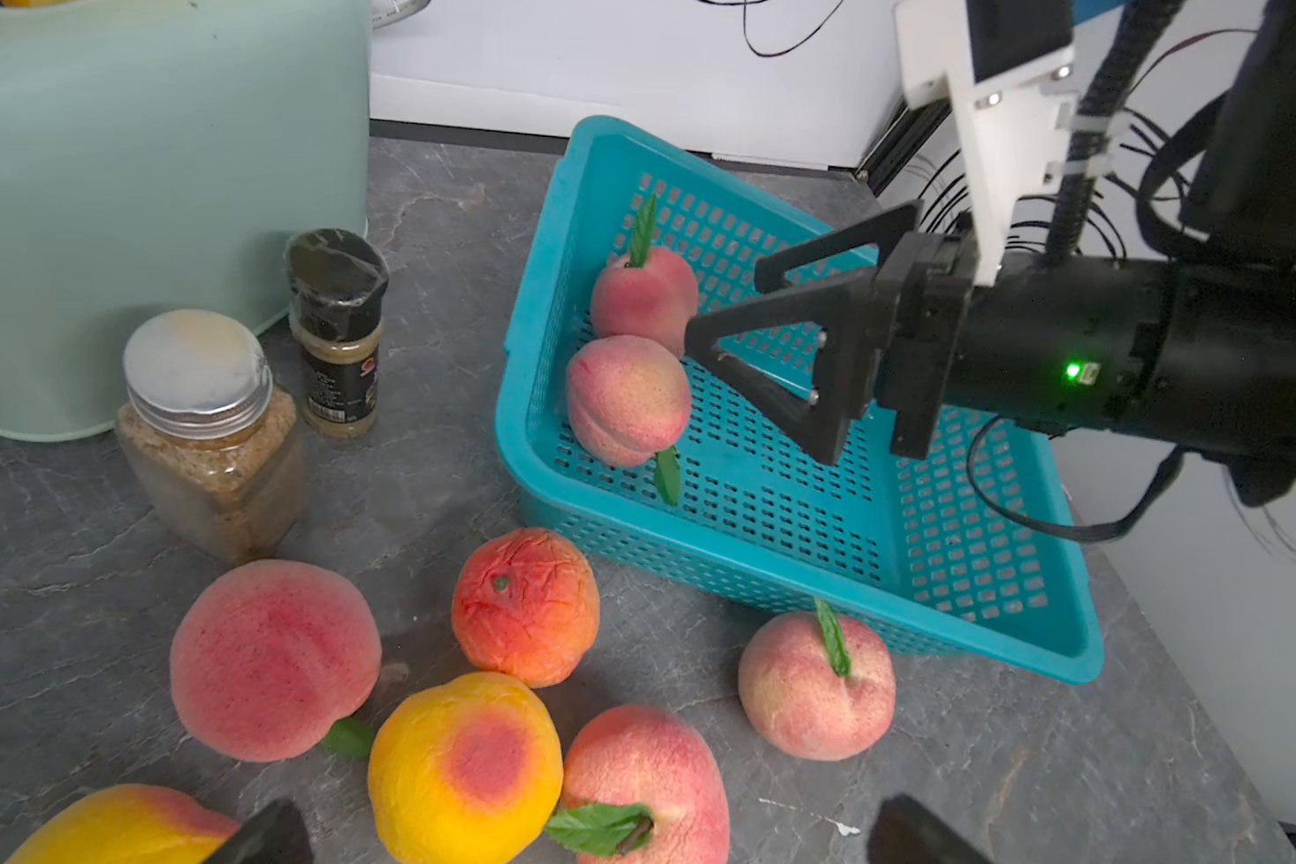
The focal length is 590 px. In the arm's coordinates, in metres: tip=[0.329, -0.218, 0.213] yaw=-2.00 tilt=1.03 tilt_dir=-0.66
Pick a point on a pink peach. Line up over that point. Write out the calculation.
Pink peach: at (651, 814)
Spot straight below the gripper: (440, 838)
Gap right in the image ≈ 0.086 m
Gap up in the image ≈ 0.009 m
Image right, in the arm's axes = (cos(yaw), sin(yaw)) = (cos(-2.00), sin(-2.00)) = (-0.416, -0.909)
Image up, in the arm's axes = (-sin(yaw), cos(yaw)) = (0.909, -0.416)
Move = gap right × image right + gap up × image up = 0.086 × (-0.416, -0.909) + 0.009 × (0.909, -0.416) = (-0.028, -0.082) m
Goal = tip + move = (0.329, -0.218) + (-0.028, -0.082) = (0.301, -0.300) m
Distance to move = √((-0.028)² + (-0.082)²) = 0.087 m
Already lined up (within 0.02 m)? 0.087 ≥ 0.02, so no
